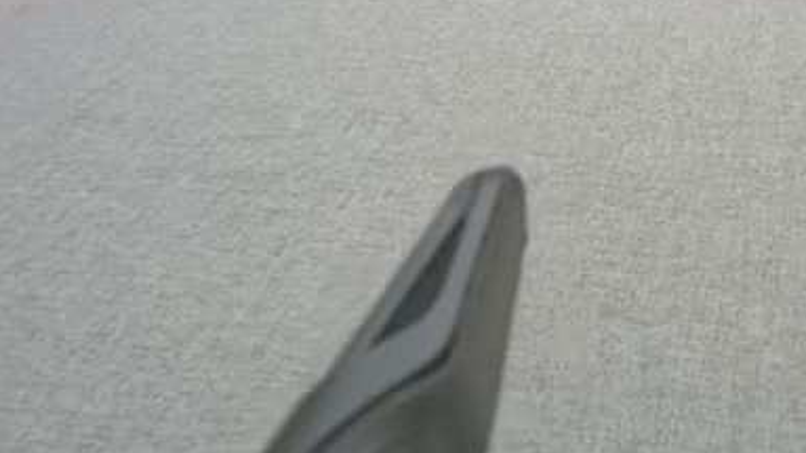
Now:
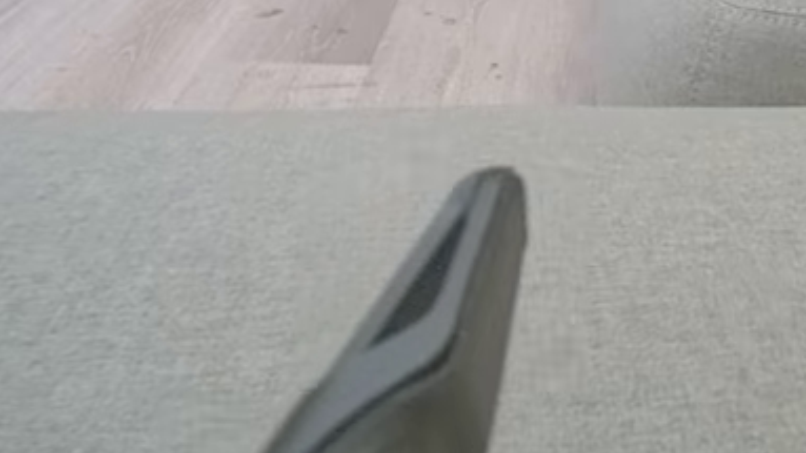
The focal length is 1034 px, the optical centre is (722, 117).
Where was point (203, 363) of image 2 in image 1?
[734, 143]
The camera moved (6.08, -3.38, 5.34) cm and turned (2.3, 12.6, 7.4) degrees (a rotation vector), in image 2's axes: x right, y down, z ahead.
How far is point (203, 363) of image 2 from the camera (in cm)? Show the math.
In image 1: (734, 143)
Lens distortion: small
Without the rotation = (734, 143) rotated by (-2.3, -12.6, -7.4) degrees = (510, 199)
Disparity in x = 510 − 203 = 307 px
Pixels from centre = 510 − 722 = -212 px
Depth = (focal length × move right − pixels from centre × move ahead) / disparity = (1034 × 6.08 − (-212) × 5.34) / 307 = (6286.72 − (-1132.08)) / 307 = 7418.8 / 307 = 24.2 cm
